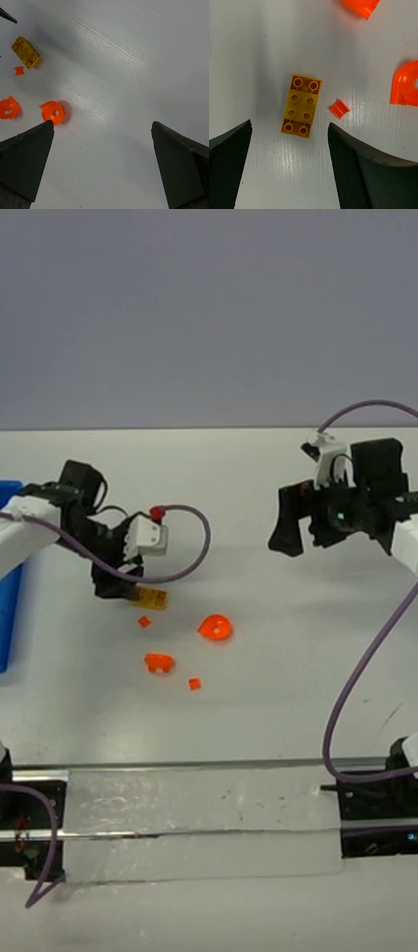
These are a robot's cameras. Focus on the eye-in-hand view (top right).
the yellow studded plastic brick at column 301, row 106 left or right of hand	right
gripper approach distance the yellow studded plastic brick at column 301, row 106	0.032 m
